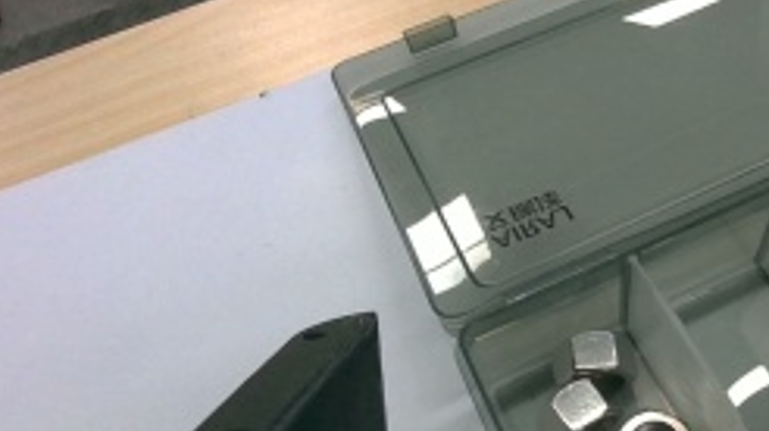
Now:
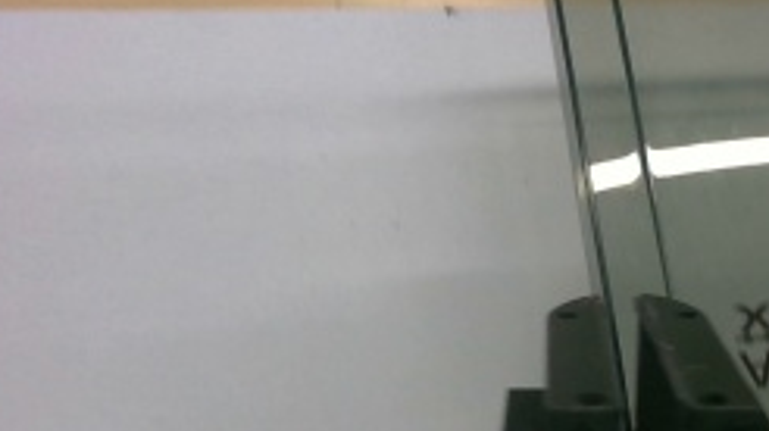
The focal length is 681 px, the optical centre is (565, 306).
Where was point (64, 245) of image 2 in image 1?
[56, 332]
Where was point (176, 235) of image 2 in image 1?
[126, 301]
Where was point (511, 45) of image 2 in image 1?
[312, 102]
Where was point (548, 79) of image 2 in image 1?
[343, 116]
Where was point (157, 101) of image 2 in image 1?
[85, 224]
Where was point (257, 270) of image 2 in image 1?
[185, 303]
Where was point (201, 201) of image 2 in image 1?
[135, 275]
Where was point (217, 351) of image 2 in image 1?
[175, 359]
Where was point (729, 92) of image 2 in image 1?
[464, 79]
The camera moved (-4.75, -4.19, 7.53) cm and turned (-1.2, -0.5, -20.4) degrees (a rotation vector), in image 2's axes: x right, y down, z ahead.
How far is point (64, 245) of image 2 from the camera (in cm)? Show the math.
In image 1: (56, 332)
Lens distortion: small
With the camera's turn undone = (56, 332) rotated by (1.2, 0.5, 20.4) degrees = (89, 141)
Shift in y = 141 - 245 = -104 px
Pixels from centre = 141 - 306 = -165 px
Depth = (focal length × move down - pixels from centre × move ahead) / shift = (681 × (-4.19) - (-165) × 7.53) / (-104) = (-2853.39 - (-1242.45)) / (-104) = -1610.94 / (-104) = 15.5 cm
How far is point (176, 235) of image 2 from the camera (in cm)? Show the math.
In image 1: (126, 301)
Lens distortion: small
With the camera's turn undone = (126, 301) rotated by (1.2, 0.5, 20.4) degrees = (165, 136)
Shift in y = 136 - 235 = -99 px
Pixels from centre = 136 - 306 = -170 px
Depth = (focal length × move down - pixels from centre × move ahead) / shift = (681 × (-4.19) - (-170) × 7.53) / (-99) = (-2853.39 - (-1280.1)) / (-99) = -1573.29 / (-99) = 15.9 cm
